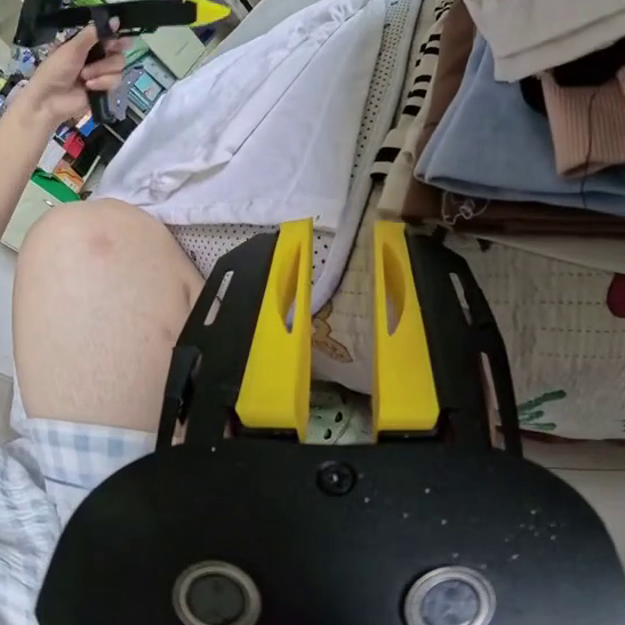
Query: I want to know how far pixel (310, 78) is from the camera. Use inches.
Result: 12.7 inches.
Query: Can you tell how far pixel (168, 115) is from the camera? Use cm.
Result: 55.6 centimeters.
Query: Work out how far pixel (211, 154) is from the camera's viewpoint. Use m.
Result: 0.376 meters.
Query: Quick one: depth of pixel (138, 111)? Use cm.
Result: 230.0 centimeters.
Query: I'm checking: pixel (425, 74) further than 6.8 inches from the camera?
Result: Yes.
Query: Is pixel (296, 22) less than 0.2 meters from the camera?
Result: No.
